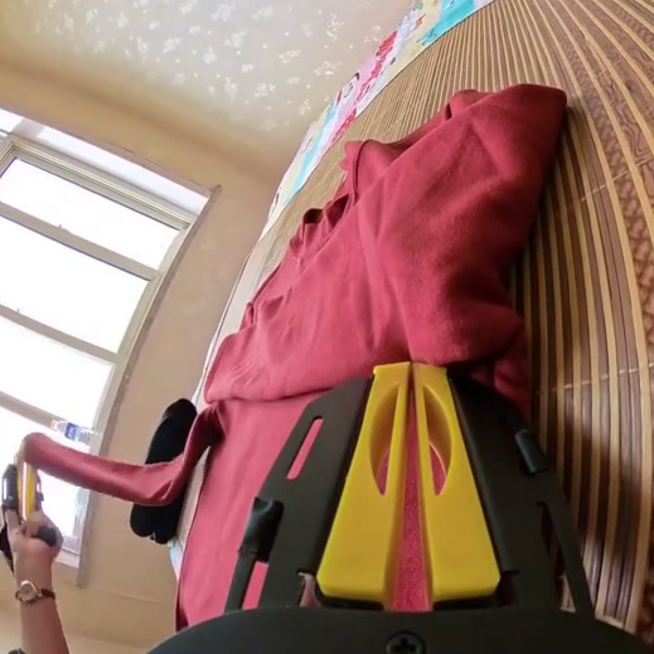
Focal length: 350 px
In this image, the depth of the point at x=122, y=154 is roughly 2.0 m.
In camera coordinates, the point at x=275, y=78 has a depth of 1.7 m.
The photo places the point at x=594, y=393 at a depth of 0.1 m.
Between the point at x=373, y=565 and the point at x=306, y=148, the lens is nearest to the point at x=373, y=565.
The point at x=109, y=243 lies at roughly 2.0 m from the camera.
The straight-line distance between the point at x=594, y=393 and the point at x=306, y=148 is 1.7 m.
